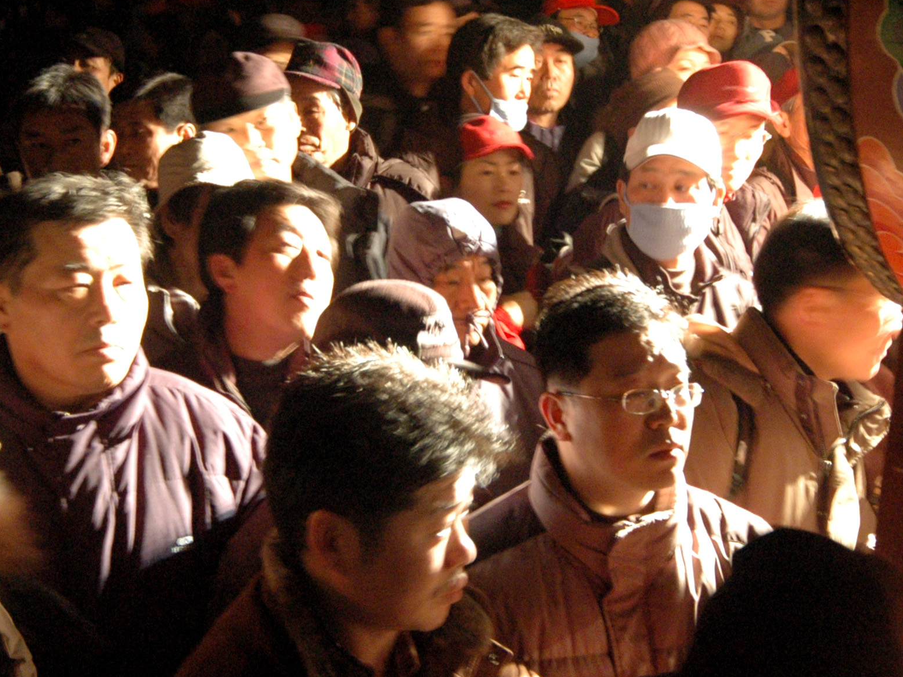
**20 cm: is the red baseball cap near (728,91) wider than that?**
No.

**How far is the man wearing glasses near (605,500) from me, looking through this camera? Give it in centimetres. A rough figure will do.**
177 cm.

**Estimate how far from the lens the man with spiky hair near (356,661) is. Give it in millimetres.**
1507 mm.

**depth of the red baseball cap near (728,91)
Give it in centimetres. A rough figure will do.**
340 cm.

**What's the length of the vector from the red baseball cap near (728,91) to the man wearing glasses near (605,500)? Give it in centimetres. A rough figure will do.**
195 cm.

